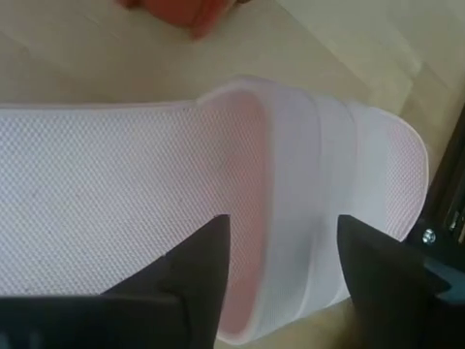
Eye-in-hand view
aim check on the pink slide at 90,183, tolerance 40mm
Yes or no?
No

